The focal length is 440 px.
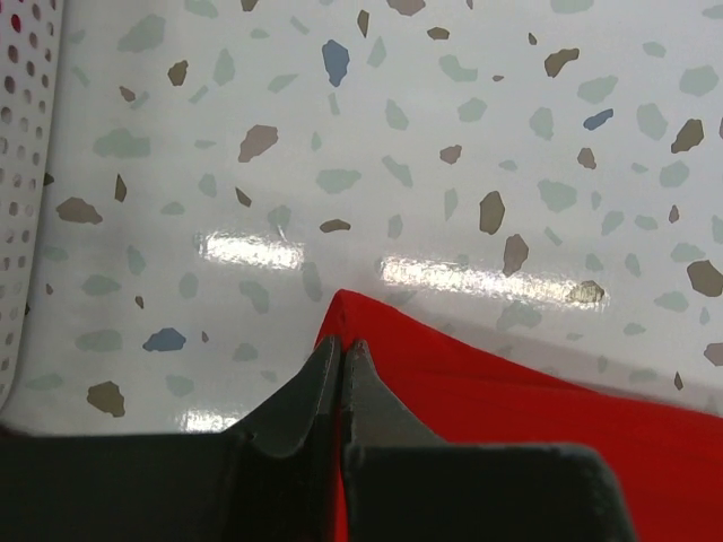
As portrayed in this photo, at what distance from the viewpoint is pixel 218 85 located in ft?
0.67

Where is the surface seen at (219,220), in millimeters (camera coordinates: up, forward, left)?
(25, 206, 70)

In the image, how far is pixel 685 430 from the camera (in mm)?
210

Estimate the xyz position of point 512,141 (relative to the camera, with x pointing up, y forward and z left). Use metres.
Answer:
(0.064, 0.211, -0.069)

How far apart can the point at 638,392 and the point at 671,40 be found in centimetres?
17.3

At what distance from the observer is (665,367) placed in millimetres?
215

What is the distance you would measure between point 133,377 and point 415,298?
0.453 ft

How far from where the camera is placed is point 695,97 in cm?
21.4

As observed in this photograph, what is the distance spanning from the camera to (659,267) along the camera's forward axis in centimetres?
21.4

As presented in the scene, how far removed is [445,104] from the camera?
20.9 cm

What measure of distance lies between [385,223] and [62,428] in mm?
181

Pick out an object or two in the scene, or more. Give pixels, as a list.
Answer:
- red cloth [542,419]

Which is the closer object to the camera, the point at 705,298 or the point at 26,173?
the point at 26,173

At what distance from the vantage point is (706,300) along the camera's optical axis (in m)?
0.21

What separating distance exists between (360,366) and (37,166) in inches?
6.82

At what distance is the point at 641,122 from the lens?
8.38 inches
